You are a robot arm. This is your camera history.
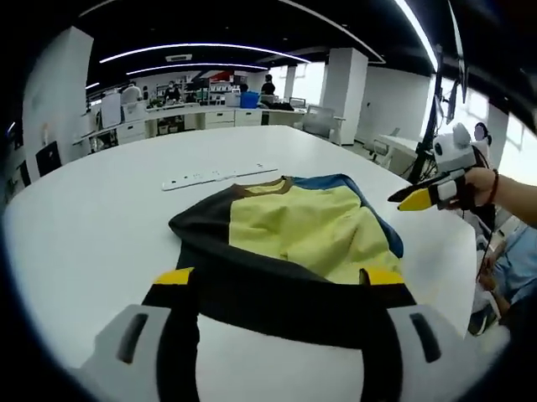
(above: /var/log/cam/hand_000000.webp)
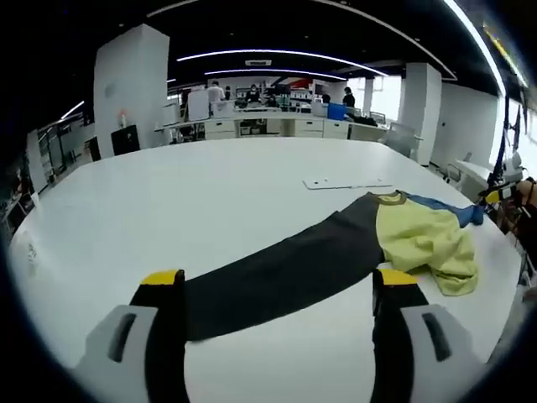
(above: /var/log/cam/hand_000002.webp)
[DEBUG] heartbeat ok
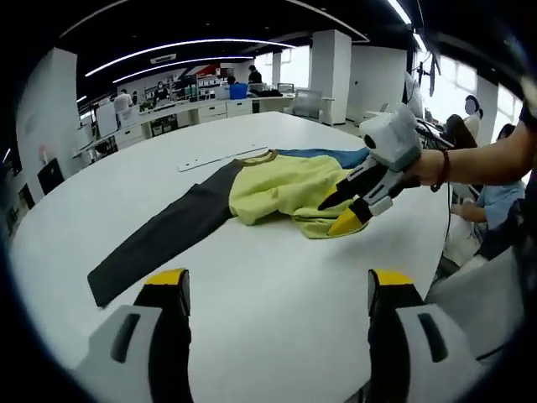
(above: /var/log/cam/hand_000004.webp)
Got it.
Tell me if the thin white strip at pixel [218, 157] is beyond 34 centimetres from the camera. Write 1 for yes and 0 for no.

1

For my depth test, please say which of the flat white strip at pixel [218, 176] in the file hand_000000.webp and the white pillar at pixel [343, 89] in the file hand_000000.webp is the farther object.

The white pillar.

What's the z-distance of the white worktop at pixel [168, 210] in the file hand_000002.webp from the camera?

33 centimetres.

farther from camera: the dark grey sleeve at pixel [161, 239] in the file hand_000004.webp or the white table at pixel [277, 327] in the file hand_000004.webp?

The dark grey sleeve.

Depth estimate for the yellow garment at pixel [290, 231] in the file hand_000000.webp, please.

23 centimetres.

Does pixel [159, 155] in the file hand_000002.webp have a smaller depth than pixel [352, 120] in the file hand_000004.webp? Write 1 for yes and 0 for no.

1

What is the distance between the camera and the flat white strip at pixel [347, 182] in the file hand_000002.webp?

47 centimetres.

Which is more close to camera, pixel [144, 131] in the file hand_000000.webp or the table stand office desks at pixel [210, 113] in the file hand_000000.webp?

Pixel [144, 131] in the file hand_000000.webp.

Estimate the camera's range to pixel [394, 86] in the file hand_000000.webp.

319 centimetres.

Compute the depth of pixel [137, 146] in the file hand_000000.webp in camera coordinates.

57 centimetres.

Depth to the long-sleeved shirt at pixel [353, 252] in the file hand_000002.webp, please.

25 centimetres.

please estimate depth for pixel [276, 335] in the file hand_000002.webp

15 centimetres.

